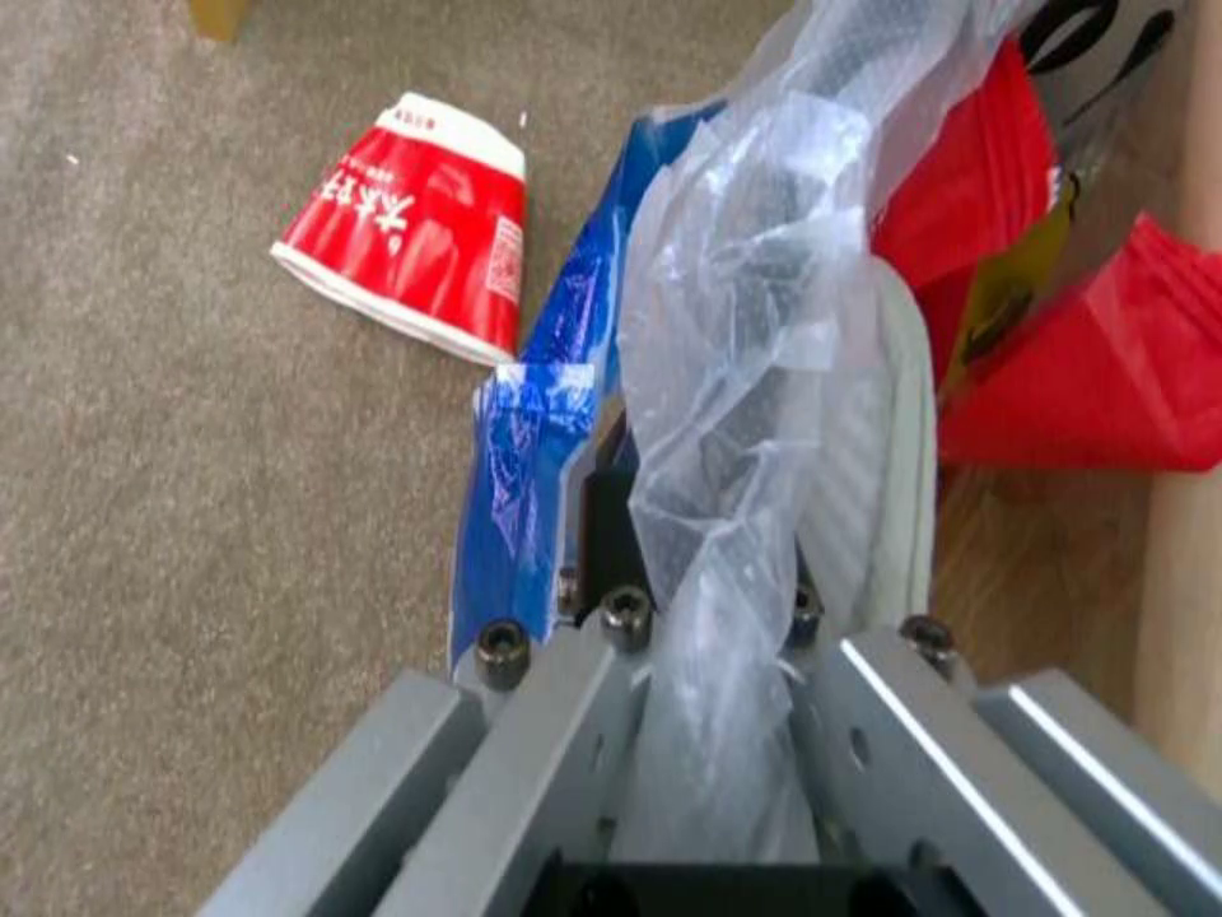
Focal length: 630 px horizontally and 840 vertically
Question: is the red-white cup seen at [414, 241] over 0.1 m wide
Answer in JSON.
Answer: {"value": true}

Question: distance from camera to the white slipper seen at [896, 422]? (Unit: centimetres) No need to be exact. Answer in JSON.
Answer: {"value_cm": 11}

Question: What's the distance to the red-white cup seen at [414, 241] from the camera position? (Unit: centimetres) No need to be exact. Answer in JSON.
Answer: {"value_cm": 38}

